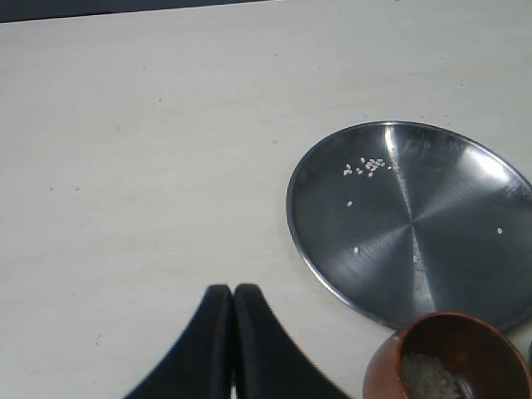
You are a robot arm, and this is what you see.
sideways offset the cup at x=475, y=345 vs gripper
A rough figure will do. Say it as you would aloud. right by fourteen centimetres
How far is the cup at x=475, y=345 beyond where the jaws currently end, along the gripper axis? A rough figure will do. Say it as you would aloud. eleven centimetres
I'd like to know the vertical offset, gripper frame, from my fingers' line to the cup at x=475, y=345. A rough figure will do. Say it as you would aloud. down by ten centimetres
